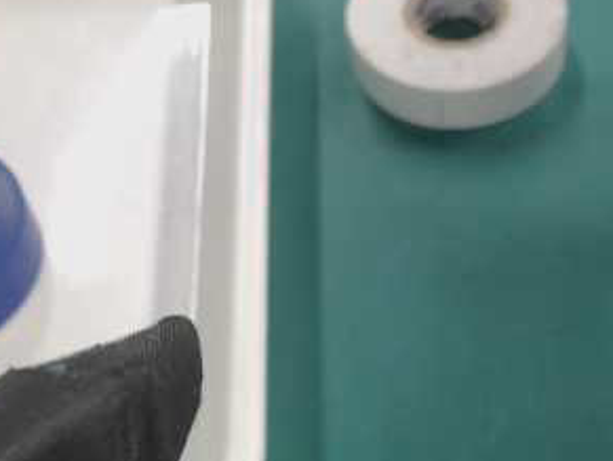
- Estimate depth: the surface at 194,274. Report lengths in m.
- Its depth is about 0.429 metres.
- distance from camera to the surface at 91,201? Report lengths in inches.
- Roughly 17.8 inches.
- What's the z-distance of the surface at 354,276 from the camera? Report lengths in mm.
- Roughly 425 millimetres.
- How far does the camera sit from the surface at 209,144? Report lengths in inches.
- 18.2 inches or so.
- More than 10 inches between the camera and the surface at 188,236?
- yes
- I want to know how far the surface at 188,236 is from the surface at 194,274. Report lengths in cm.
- It's about 1.6 centimetres.
